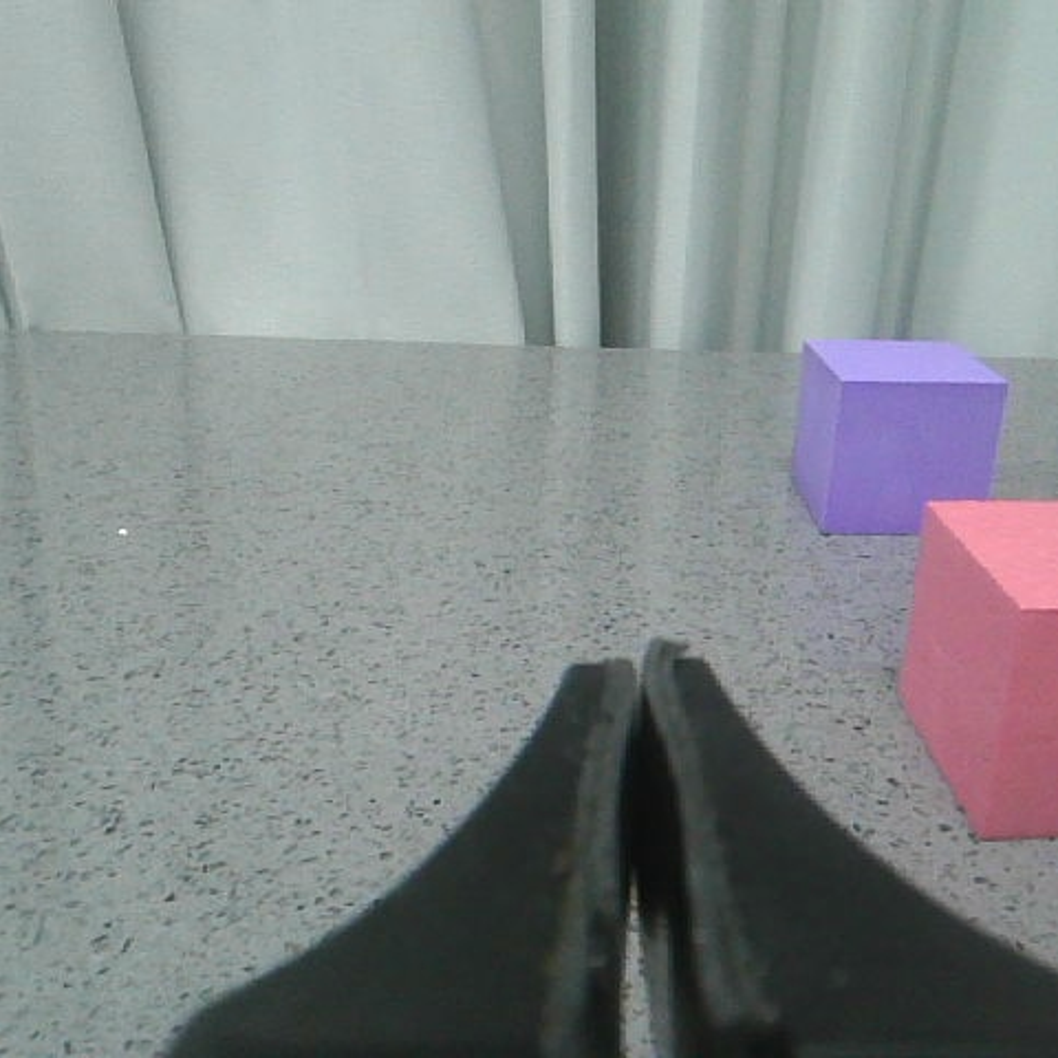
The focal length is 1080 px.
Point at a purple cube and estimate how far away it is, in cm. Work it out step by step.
Location: (900, 417)
Opposite edges: (797, 434), (997, 441)
Size in the image = √((997 − 797)² + (441 − 434)²) = 200 px
Physical size ≈ 7.8 cm
Distance = focal length × physical size / size in the image = 1080 × 7.8 / 200 = 42.1 cm
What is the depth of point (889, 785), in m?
0.263
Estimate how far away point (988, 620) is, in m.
0.241
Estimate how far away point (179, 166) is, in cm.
60.8
